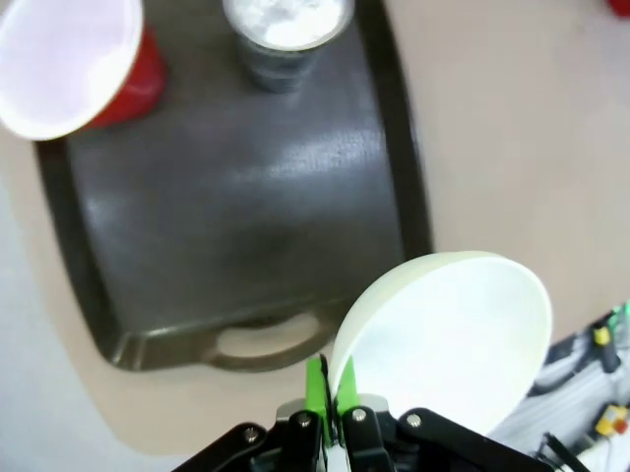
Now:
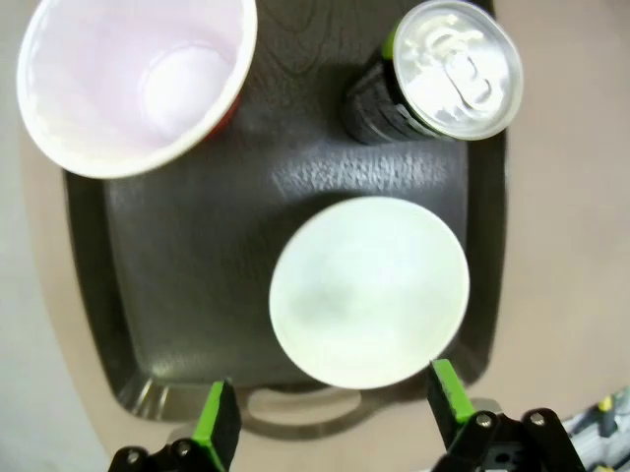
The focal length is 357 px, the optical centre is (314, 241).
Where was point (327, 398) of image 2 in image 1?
[289, 330]
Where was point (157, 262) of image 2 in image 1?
[120, 225]
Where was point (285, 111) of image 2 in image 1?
[205, 80]
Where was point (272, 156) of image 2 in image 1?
[200, 118]
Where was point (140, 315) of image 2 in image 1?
[114, 276]
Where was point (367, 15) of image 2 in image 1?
out of view
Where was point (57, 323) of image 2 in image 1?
[48, 300]
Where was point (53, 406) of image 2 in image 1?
[55, 385]
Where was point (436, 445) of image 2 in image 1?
hidden
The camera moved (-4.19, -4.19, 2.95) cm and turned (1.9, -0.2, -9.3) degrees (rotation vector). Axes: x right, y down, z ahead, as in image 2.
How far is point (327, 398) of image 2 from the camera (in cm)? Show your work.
Match in image 1: (289, 330)
Lens distortion: too large to triangulate
Depth by eye ≈ 25.5 cm
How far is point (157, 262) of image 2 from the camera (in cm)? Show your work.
Match in image 1: (120, 225)
Lens distortion: too large to triangulate
Depth by eye ≈ 22.2 cm
